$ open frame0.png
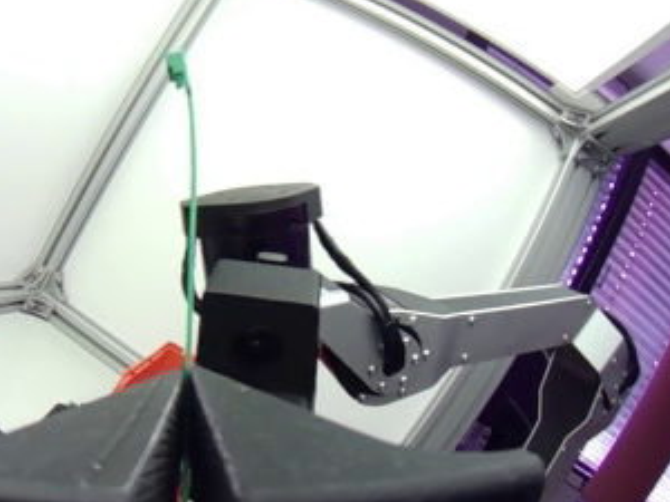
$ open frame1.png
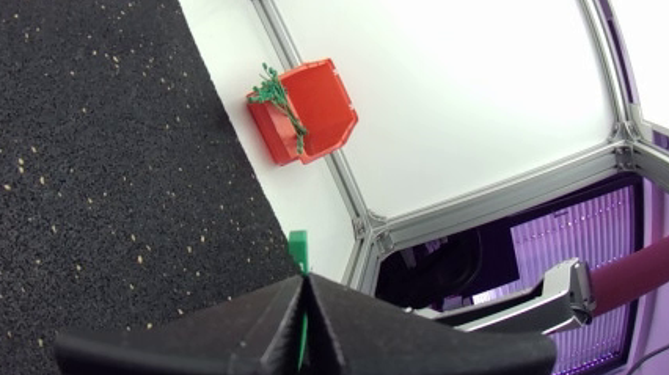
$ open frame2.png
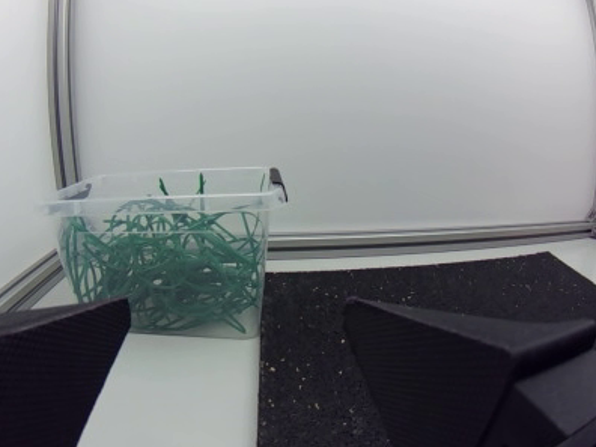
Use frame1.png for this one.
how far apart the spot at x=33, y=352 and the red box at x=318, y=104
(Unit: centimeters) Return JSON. {"answer_cm": 65.8}
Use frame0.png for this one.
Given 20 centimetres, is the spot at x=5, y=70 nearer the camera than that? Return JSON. {"answer": false}
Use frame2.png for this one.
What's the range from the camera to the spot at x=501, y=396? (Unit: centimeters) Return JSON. {"answer_cm": 4.8}
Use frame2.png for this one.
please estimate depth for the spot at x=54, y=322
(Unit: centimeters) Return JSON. {"answer_cm": 6.2}
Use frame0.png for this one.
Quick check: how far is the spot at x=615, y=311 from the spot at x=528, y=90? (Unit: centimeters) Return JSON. {"answer_cm": 217.6}
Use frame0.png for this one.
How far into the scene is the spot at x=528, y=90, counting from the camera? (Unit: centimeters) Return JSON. {"answer_cm": 81.1}
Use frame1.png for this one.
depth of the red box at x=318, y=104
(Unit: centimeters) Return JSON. {"answer_cm": 72.3}
